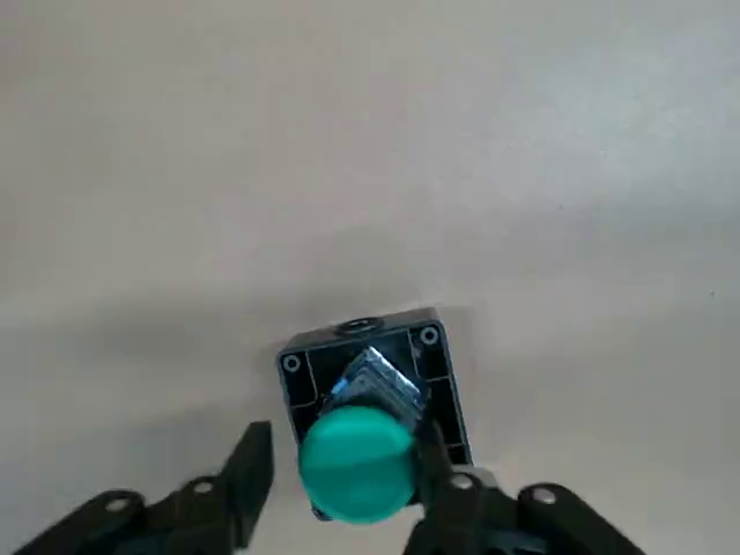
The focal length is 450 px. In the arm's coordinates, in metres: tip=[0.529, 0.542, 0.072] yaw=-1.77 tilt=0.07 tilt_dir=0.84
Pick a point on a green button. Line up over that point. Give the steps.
Green button: at (357, 464)
Where the gripper would land: (346, 436)
Error right in the image ~ 0.005 m
Error up in the image ~ -0.002 m
Image right, in the arm's axes = (cos(yaw), sin(yaw)) = (cos(-1.77), sin(-1.77)) = (-0.198, -0.980)
Image up, in the arm's axes = (-sin(yaw), cos(yaw)) = (0.980, -0.198)
Move = error right * image right + error up * image up = 0.005 * (-0.198, -0.980) + (-0.002) * (0.980, -0.198) = (-0.003, -0.005) m
New position = tip + move = (0.529, 0.542) + (-0.003, -0.005) = (0.526, 0.537) m
Distance to move = sqrt((-0.003)**2 + (-0.005)**2) = 0.006 m
Lined up already (within 0.02 m)? 0.006 < 0.02, so yes
